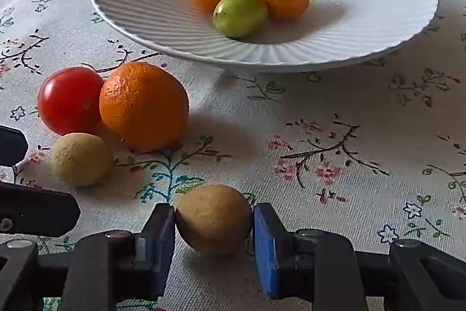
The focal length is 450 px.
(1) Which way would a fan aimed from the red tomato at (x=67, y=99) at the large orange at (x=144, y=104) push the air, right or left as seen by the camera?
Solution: right
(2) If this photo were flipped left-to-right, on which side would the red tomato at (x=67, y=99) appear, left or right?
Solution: right
